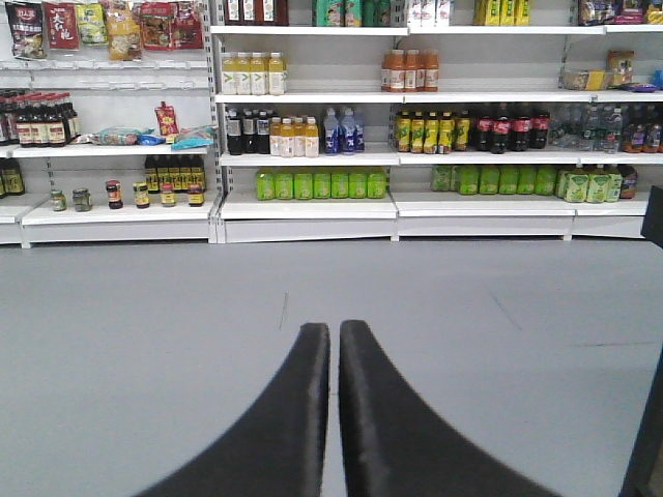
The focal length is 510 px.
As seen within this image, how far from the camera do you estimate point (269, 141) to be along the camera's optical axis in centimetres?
254.9

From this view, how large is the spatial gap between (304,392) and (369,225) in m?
2.501

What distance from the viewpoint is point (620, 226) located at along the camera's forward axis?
2.611m

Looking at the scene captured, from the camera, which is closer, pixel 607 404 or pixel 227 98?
pixel 607 404

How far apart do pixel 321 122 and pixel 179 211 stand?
847 mm

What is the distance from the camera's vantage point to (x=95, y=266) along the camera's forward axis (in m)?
2.358

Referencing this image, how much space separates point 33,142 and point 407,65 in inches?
71.36

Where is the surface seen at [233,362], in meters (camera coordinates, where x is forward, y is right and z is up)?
(1.677, -0.312, -0.428)

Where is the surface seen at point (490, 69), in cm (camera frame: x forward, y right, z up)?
(270.5, 84.5, 85.0)

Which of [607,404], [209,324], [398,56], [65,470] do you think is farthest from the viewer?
[398,56]

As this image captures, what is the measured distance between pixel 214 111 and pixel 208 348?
4.453 ft

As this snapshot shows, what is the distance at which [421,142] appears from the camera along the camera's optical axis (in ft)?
8.442

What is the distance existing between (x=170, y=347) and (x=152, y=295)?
0.405m

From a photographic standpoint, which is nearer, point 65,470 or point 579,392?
point 65,470

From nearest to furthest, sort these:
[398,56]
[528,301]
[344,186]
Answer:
1. [528,301]
2. [398,56]
3. [344,186]

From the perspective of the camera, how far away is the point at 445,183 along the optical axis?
278.9 cm

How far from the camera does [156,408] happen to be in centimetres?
148.0

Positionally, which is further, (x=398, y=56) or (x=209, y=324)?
(x=398, y=56)

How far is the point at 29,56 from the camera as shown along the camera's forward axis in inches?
98.68

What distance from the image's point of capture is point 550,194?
2787 millimetres

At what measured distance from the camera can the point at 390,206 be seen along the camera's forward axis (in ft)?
8.586

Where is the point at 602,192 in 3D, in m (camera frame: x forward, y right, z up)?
(2.642, 1.395, 0.203)

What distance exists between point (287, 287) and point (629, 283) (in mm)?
1448
